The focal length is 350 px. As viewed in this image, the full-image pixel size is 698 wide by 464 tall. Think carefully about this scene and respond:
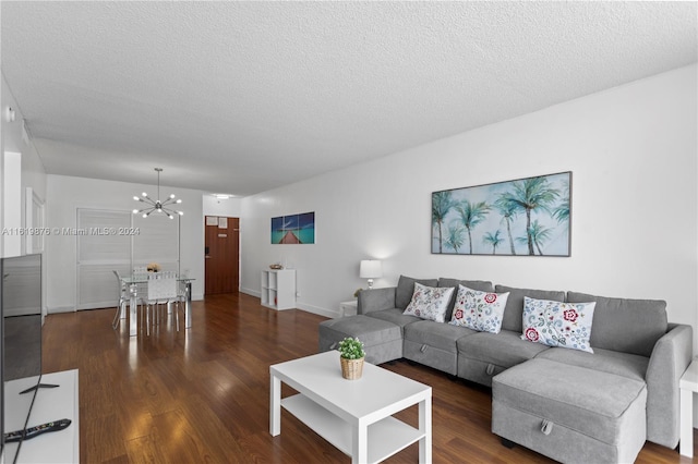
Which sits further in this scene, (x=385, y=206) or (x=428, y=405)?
(x=385, y=206)

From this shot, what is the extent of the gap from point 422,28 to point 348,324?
2.59 m

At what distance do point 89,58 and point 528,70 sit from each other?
3.00 m

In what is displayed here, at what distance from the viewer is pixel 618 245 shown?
2814mm

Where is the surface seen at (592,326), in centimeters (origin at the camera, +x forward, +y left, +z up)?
(270, -185, -72)

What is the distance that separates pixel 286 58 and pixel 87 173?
18.1ft

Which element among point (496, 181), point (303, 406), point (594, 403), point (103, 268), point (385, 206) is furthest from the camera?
point (103, 268)

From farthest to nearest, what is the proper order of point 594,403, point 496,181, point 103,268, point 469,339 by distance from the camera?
point 103,268 > point 496,181 > point 469,339 > point 594,403

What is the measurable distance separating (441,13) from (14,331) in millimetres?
2401

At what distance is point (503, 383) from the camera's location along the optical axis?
217 cm

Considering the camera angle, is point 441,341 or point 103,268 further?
point 103,268

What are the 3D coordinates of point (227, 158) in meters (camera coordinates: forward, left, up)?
(4.96, 1.70, 1.03)

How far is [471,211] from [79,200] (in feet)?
22.3

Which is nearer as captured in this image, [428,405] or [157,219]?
[428,405]

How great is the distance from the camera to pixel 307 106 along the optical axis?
10.4 feet

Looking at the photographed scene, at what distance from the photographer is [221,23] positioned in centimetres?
199

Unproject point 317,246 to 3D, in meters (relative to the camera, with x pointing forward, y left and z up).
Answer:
(6.16, 0.54, -0.26)

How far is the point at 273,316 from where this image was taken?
5.96 metres

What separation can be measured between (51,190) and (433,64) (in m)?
6.93

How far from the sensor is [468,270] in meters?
3.84

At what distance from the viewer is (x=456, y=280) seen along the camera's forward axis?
3746 millimetres

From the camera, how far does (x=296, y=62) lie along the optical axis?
95.1 inches

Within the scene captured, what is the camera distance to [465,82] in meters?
2.72
